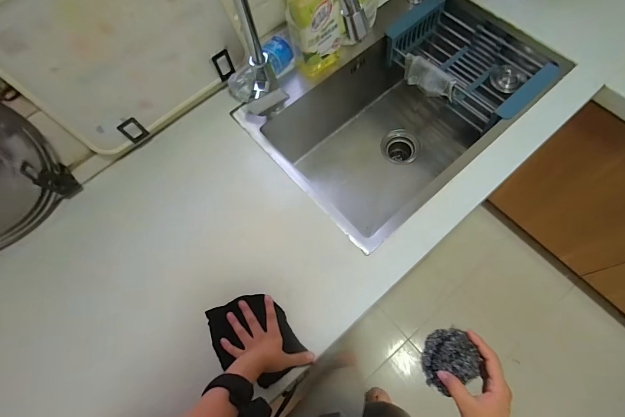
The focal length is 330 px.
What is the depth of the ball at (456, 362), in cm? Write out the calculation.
Opposite edges: (449, 328), (449, 396)
Real size ≈ 8.8 cm
Size in pixels = 396 - 328 = 68 px
Depth = focal length × real size / size in pixels = 330 × 8.8 / 68 = 42.7 cm
